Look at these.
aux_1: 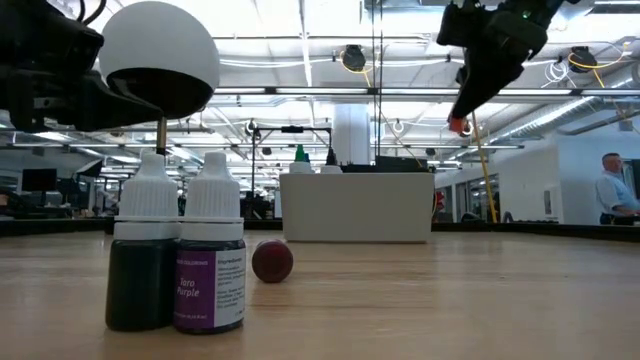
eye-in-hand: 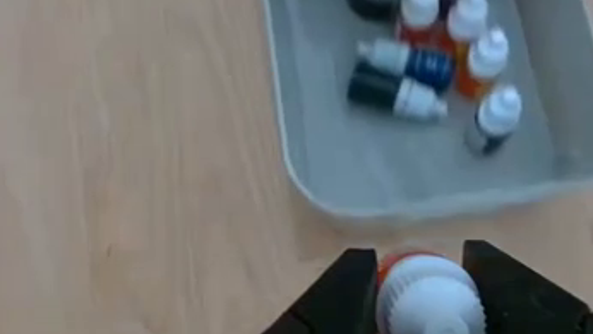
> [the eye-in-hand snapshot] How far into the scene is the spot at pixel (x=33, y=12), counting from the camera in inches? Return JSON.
{"result_in": 11.8}
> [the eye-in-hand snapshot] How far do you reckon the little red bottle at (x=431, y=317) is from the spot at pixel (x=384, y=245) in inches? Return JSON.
{"result_in": 7.0}
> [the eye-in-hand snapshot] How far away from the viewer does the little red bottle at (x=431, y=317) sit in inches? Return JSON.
{"result_in": 3.3}
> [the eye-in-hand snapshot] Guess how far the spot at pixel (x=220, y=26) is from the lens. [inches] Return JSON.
{"result_in": 11.6}
